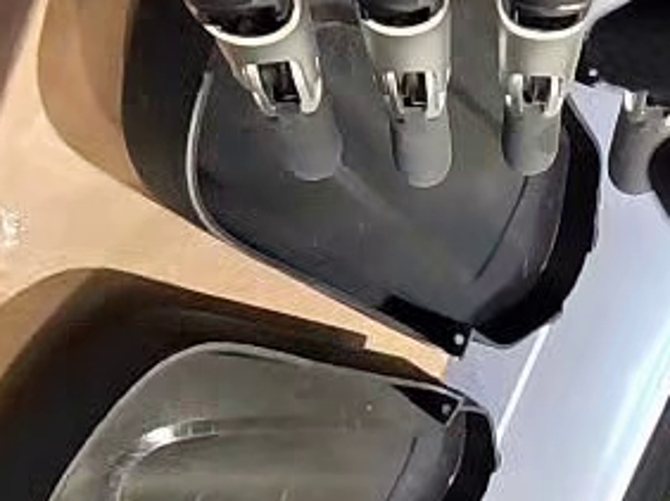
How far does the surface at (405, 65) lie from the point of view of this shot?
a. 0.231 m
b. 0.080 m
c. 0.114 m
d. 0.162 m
d. 0.162 m
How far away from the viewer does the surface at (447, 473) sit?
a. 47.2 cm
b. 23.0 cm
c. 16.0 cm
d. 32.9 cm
a. 47.2 cm
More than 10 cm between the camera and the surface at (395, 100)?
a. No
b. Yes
b. Yes
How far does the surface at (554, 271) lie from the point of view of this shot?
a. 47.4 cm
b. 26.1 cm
a. 47.4 cm
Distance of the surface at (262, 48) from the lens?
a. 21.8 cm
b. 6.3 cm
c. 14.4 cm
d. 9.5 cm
c. 14.4 cm
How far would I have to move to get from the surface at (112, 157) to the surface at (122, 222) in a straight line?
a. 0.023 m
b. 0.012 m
a. 0.023 m
